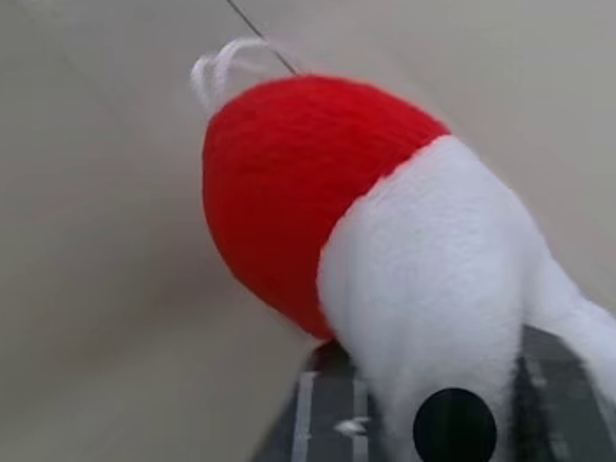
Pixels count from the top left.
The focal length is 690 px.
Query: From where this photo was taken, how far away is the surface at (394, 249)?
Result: about 0.078m
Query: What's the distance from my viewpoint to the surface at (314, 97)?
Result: about 0.097m
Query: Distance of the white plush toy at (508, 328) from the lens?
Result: about 0.074m
